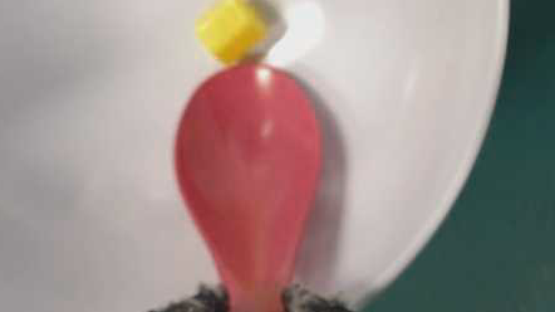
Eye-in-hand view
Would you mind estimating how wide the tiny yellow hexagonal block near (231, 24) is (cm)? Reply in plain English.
Probably around 1.5 cm.
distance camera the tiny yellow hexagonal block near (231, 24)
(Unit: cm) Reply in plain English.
Roughly 20.9 cm from the viewpoint.
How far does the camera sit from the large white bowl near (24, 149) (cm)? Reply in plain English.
I'd say 21.8 cm.
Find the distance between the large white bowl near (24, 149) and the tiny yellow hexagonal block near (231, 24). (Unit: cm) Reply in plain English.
roughly 6.4 cm
